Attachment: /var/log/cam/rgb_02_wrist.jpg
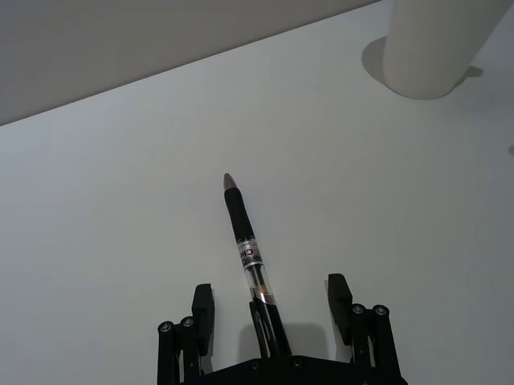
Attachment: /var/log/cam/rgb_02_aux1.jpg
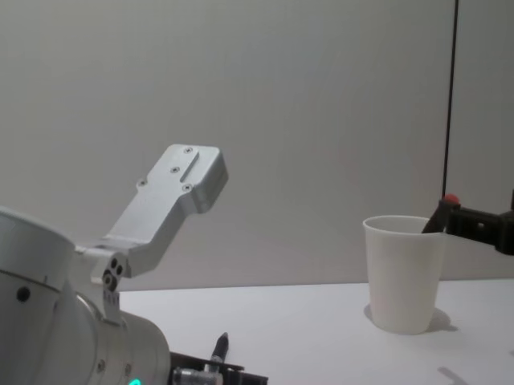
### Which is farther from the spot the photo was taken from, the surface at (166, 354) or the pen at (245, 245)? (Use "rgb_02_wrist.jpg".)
pen at (245, 245)

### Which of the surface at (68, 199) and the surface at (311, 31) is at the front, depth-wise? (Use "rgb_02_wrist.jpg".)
surface at (68, 199)

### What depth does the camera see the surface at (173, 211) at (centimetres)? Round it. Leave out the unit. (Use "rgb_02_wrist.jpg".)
21

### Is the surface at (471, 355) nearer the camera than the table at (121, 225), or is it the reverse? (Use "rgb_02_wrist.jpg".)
surface at (471, 355)

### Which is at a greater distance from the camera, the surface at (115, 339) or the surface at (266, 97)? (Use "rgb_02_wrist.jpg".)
surface at (266, 97)

